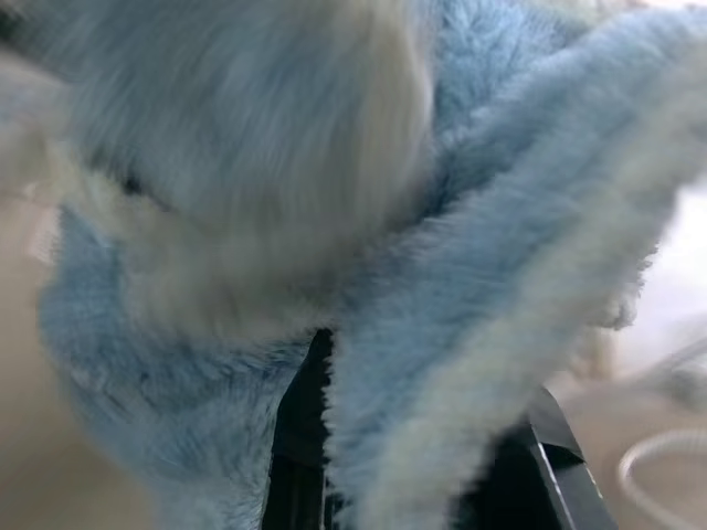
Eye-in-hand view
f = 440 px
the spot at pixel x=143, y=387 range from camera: 101 millimetres.
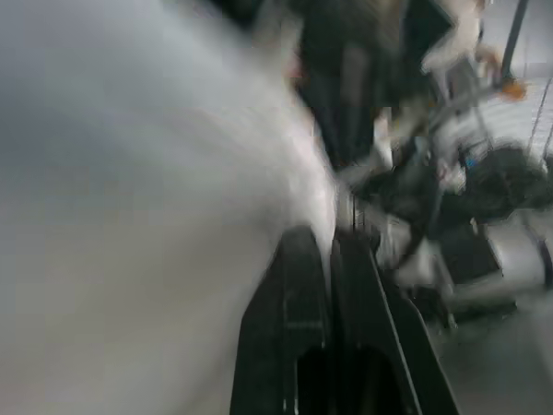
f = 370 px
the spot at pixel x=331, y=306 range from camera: 67 millimetres.
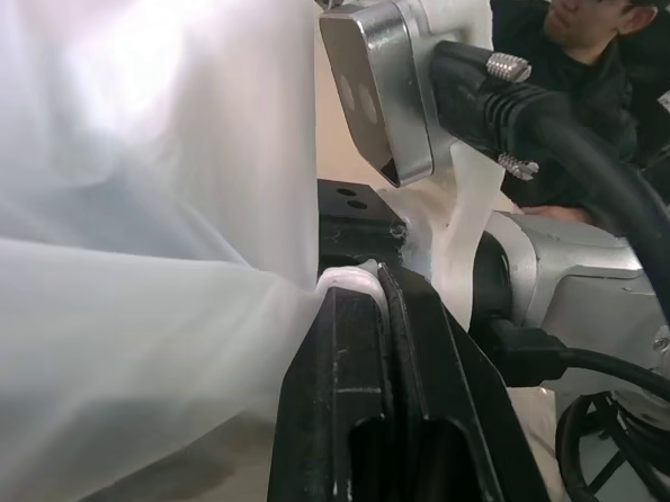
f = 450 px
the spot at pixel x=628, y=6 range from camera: 840 millimetres.
